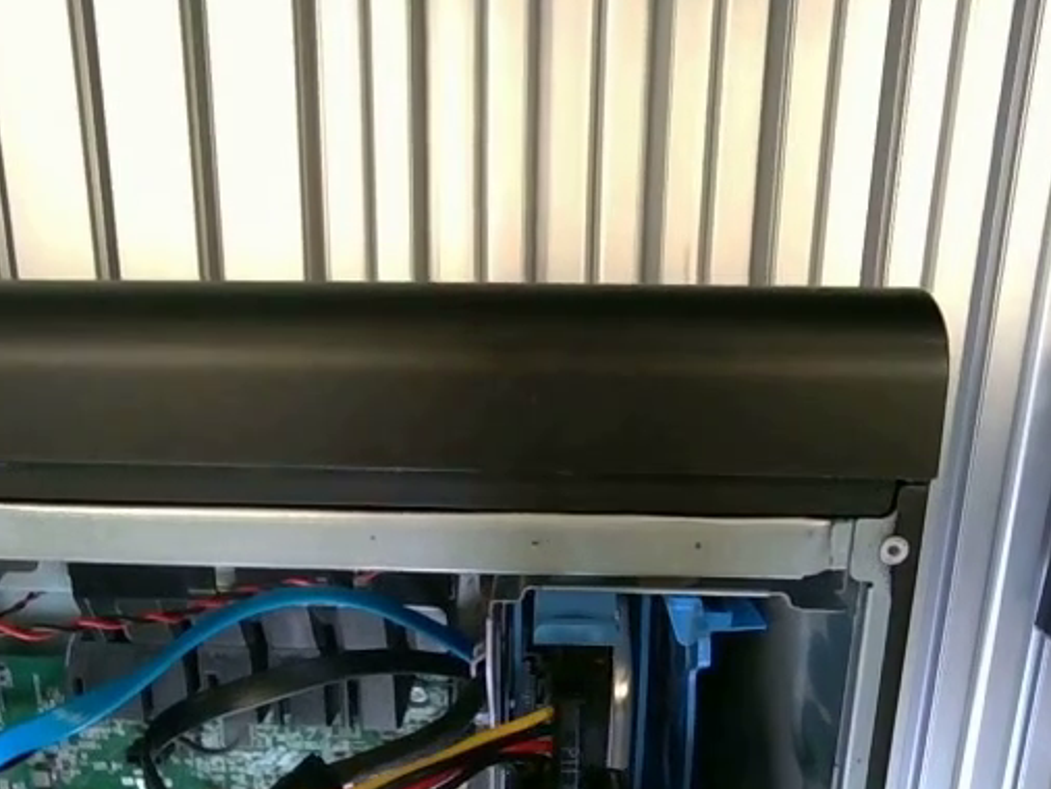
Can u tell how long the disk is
around 0.016m
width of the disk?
around 0.010m
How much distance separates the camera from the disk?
around 0.156m
